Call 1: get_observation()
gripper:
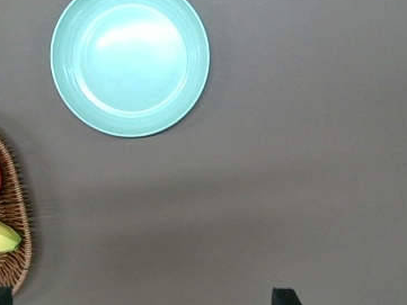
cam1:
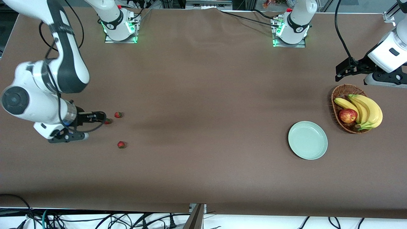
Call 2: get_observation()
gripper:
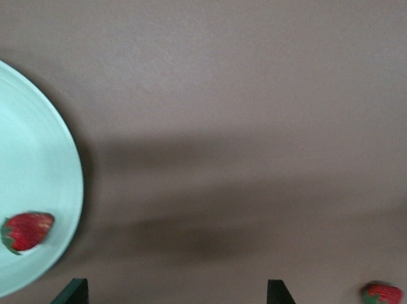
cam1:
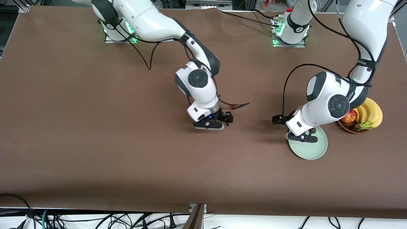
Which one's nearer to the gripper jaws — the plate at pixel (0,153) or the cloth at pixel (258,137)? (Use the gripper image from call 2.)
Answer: cloth
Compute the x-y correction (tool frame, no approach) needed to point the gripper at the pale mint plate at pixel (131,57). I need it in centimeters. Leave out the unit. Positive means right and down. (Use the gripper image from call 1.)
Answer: [-4.2, -12.4]
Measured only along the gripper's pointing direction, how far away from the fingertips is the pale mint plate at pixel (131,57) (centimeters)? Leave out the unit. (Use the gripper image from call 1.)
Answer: 41.0
